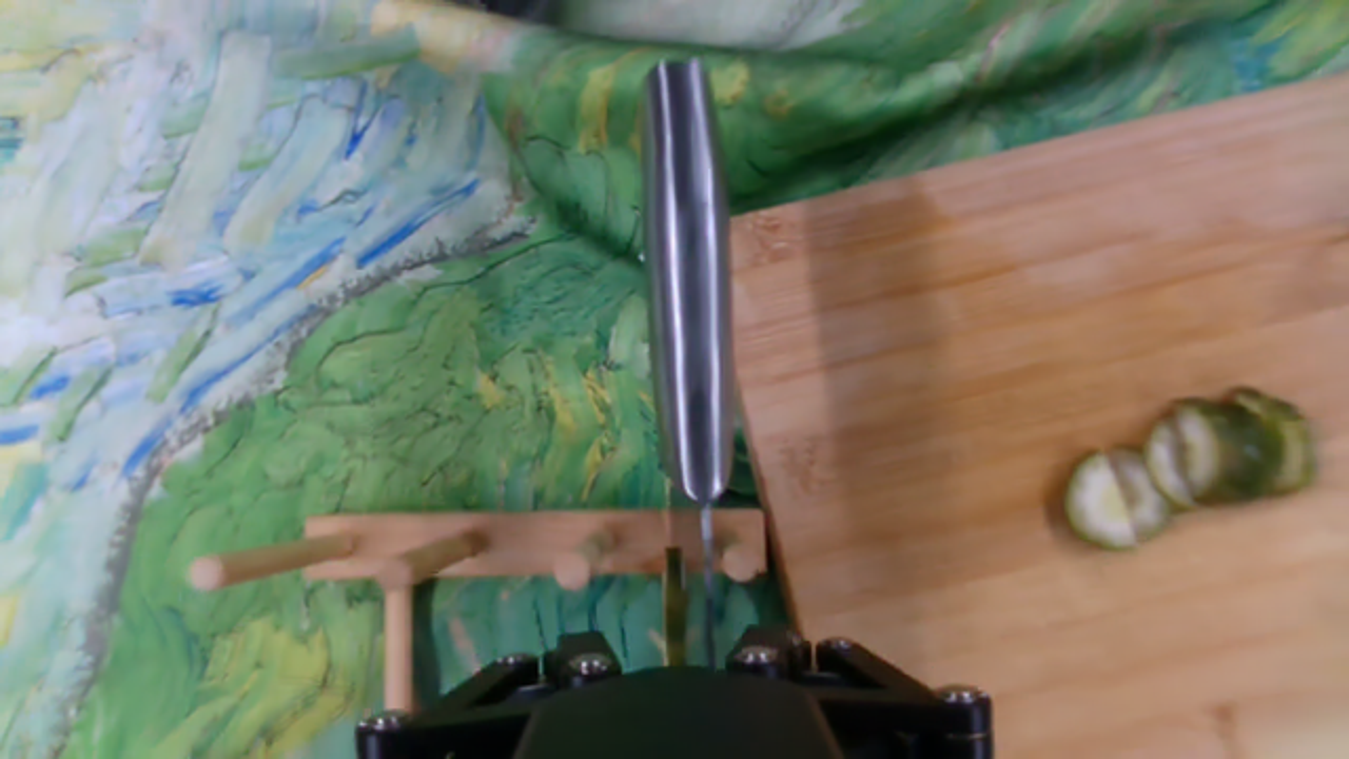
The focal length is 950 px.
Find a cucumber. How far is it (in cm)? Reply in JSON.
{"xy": [1118, 509], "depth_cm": 31.3}
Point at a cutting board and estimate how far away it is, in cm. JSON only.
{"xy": [991, 302], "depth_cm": 32.3}
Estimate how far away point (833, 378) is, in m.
0.322
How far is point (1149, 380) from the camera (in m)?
0.321
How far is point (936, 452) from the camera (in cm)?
32.1
